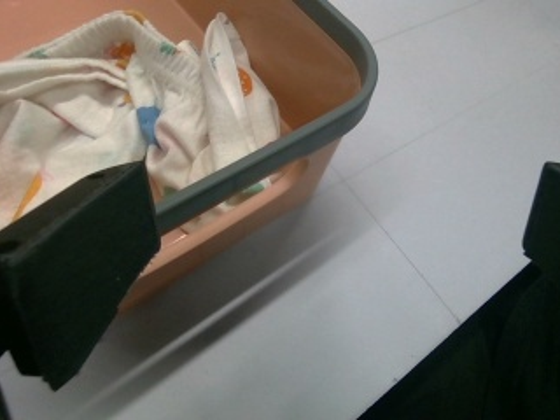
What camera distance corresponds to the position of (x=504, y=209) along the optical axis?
9.44 inches

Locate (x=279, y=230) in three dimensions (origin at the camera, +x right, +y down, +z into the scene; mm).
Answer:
(0, 11, 216)

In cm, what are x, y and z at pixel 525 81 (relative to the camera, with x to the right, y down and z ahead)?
(20.9, -11.0, 30.4)

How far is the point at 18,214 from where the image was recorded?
0.183m

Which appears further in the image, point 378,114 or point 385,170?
point 378,114

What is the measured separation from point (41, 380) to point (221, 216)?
10.7 cm

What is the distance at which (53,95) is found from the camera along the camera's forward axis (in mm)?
210

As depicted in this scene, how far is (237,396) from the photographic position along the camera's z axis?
6.87 inches

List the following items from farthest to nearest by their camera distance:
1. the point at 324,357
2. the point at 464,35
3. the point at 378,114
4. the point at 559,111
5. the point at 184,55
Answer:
the point at 464,35 > the point at 559,111 > the point at 378,114 > the point at 184,55 > the point at 324,357

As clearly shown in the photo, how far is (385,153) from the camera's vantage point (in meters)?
0.250

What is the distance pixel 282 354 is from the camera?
185 mm

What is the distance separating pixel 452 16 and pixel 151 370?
0.366 meters

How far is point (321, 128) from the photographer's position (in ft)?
0.460

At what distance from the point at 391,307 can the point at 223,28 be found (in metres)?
0.182

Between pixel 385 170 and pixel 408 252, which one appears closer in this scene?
pixel 408 252

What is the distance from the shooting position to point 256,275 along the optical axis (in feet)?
0.663

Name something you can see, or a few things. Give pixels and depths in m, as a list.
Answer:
- cloths (107,114): 0.220 m

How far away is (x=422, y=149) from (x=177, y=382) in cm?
20.5
